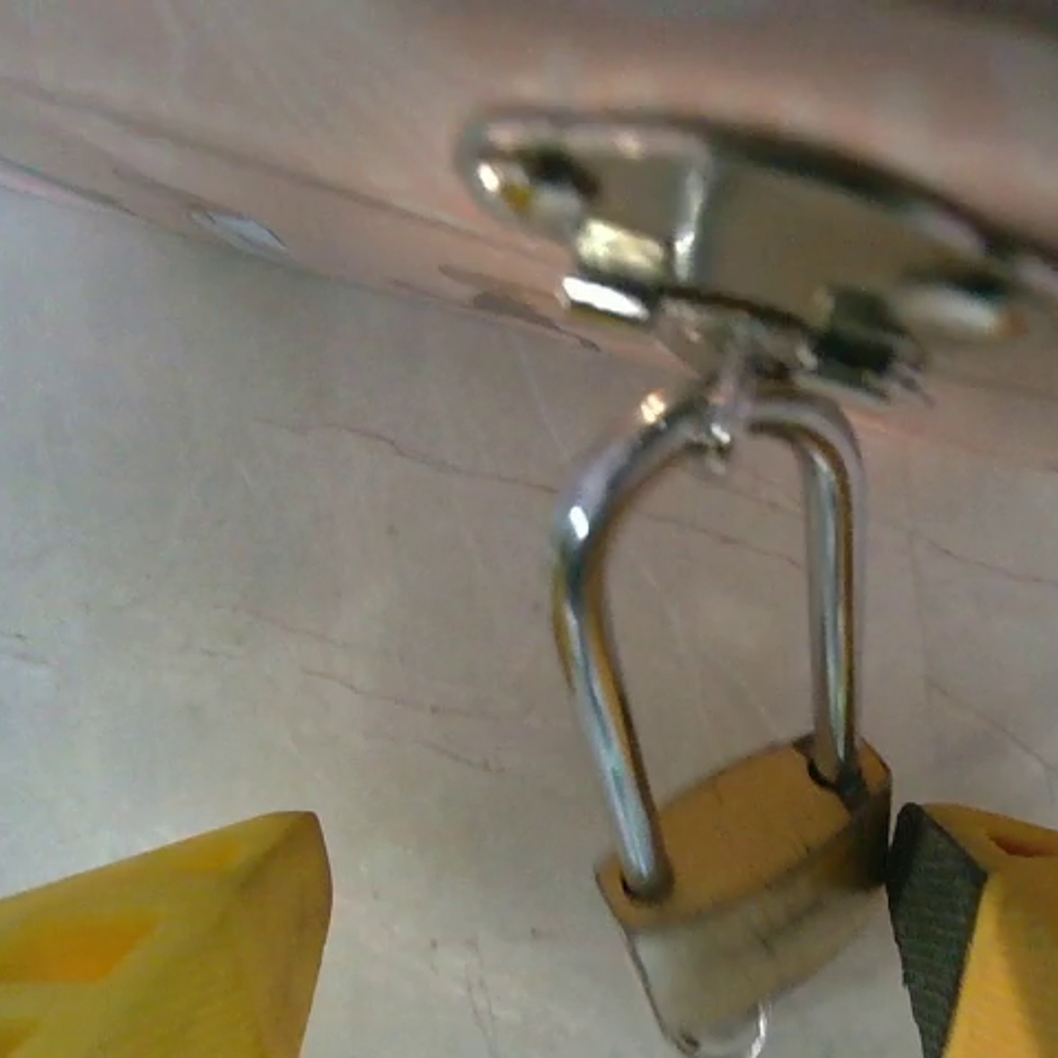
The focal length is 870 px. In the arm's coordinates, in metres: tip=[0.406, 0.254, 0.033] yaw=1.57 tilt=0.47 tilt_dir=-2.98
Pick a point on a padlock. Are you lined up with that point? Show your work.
Padlock: at (735, 887)
Spot straight below the gripper: (609, 858)
Gap right in the image ≈ 0.013 m
Gap up in the image ≈ -0.001 m
Image right, in the arm's axes = (cos(yaw), sin(yaw)) = (cos(1.57), sin(1.57)) = (0.001, 1.000)
Image up, in the arm's axes = (-sin(yaw), cos(yaw)) = (-1.000, 0.001)
Move = gap right · image right + gap up · image up = 0.013 · (0.001, 1.000) + (-0.001) · (-1.000, 0.001) = (0.001, 0.013) m
New position = tip + move = (0.406, 0.254) + (0.001, 0.013) = (0.407, 0.267) m
Distance to move = √(0.001² + 0.013²) = 0.013 m
Lined up (within 0.02 m)? 0.013 < 0.02, so yes
